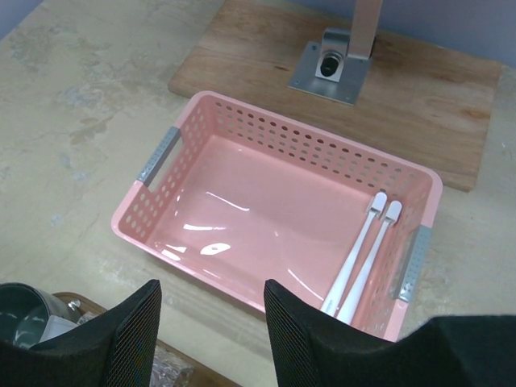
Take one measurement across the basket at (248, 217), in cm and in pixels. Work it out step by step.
True size ≈ 29.8 cm
Edges: (144, 168), (420, 266)
Size in pixels = sqrt((420 - 144)^2 + (266 - 168)^2) = 293 px
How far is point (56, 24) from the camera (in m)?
0.644
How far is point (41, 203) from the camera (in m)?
0.487
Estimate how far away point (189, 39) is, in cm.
59.5
